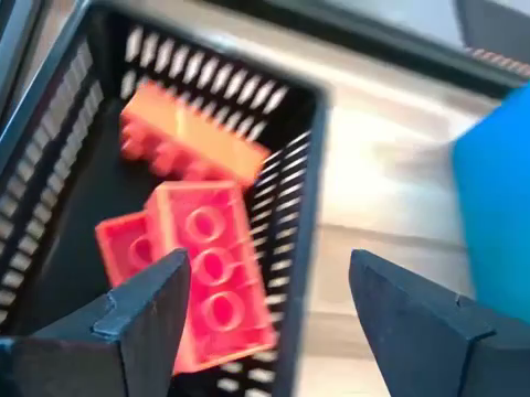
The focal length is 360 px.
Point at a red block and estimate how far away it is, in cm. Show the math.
Location: (195, 210)
Edge pixels: (192, 182), (226, 360)
Size in the image = √((226 − 192)² + (360 − 182)²) = 181 px
Actual size ≈ 6.6 cm
Distance from the camera = focal length × actual size / size in the image = 360 × 6.6 / 181 = 13.1 cm
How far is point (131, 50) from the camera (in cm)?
16.5
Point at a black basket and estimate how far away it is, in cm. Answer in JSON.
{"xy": [13, 275], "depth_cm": 13.9}
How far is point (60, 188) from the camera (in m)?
0.159
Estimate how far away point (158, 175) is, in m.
0.181
